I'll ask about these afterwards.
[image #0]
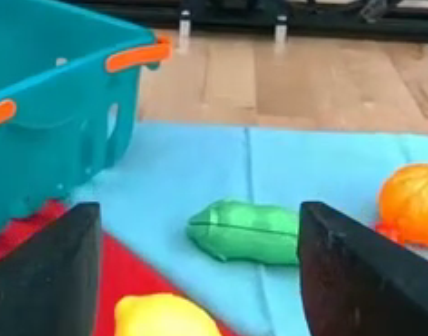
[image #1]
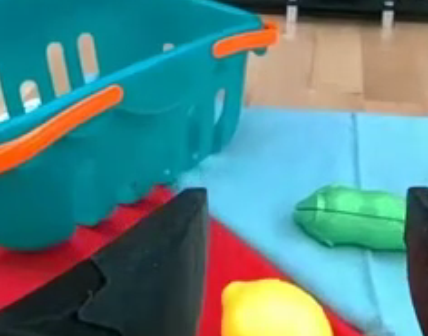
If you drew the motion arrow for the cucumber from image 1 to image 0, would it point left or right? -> Left.
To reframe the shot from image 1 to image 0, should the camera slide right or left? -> Right.
